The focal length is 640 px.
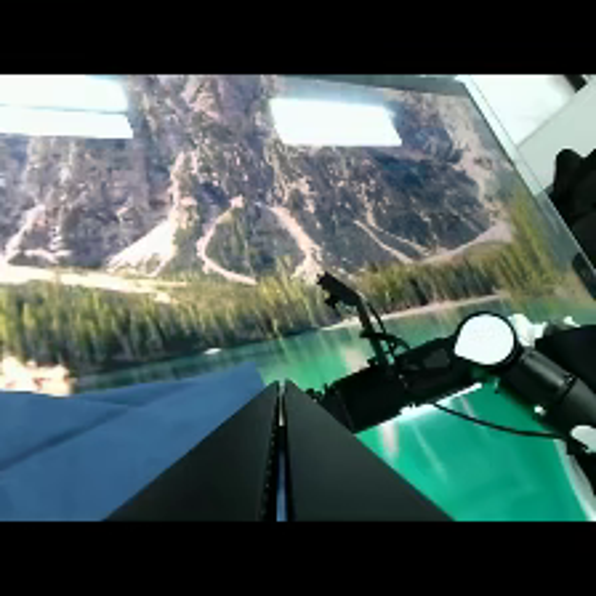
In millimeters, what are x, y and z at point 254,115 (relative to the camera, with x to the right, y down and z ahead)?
(-36, -294, 971)

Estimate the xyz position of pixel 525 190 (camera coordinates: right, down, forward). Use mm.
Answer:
(499, -240, 1289)

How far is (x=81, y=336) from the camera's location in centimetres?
64.8

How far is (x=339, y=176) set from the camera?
1.004m

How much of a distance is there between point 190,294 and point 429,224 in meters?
0.492

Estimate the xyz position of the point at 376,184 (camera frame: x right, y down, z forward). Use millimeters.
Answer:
(160, -203, 1042)

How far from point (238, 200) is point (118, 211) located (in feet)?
0.583

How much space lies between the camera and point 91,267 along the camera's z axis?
693 mm

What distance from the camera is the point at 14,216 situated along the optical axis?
2.218 ft

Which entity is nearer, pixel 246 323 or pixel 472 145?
pixel 246 323

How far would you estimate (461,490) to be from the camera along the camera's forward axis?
819 mm

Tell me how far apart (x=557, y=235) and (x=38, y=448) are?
1077 millimetres

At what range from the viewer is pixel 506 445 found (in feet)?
2.957

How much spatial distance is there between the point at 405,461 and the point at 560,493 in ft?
0.903

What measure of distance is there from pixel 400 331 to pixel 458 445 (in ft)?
0.570

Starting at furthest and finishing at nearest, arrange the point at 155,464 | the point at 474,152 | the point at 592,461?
the point at 474,152
the point at 592,461
the point at 155,464

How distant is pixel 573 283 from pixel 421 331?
0.457 m

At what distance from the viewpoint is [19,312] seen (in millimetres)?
625

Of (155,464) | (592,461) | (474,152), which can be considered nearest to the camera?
(155,464)

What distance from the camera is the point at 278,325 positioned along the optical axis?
2.605 ft

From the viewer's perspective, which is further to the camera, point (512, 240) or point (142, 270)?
point (512, 240)

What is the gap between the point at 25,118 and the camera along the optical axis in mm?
748
